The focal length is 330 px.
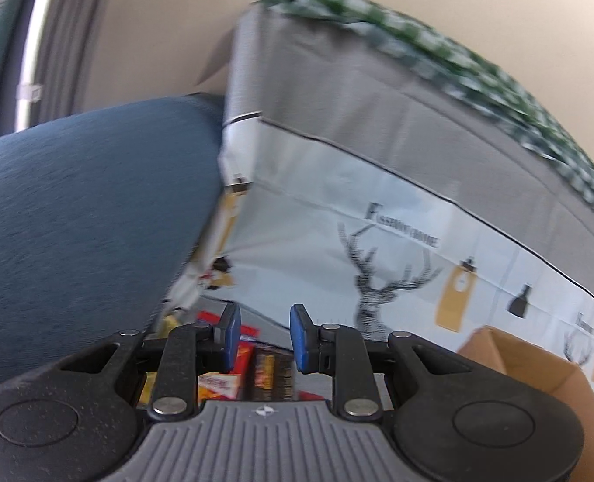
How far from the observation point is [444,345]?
0.486 metres

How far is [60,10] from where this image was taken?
392 mm

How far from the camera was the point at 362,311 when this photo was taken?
478 mm

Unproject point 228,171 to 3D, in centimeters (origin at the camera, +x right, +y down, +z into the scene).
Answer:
(-8.0, -8.2, 37.2)

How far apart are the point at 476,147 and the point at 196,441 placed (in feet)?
1.878

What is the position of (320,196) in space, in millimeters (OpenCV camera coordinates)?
(35, -66, 482)

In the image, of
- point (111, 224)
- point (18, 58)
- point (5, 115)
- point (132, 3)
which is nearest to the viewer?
point (111, 224)

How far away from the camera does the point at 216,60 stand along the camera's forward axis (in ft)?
1.527

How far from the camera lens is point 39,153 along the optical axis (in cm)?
15.9

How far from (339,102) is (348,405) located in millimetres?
457

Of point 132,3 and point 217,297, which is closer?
point 217,297

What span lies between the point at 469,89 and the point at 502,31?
12.43 inches

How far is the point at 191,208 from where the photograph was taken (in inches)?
11.51

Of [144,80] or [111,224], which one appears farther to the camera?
[144,80]

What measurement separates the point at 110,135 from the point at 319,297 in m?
0.342

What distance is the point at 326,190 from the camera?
1.577ft

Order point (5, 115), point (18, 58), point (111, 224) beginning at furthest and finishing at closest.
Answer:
point (5, 115), point (18, 58), point (111, 224)

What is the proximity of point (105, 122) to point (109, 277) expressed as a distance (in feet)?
0.567

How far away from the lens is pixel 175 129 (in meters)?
0.330

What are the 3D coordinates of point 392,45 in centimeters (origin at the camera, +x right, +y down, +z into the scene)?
(14.9, -28.8, 40.7)

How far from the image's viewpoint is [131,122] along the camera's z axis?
0.280 m

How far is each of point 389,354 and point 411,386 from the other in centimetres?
1.9

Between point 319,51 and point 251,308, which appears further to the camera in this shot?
point 319,51
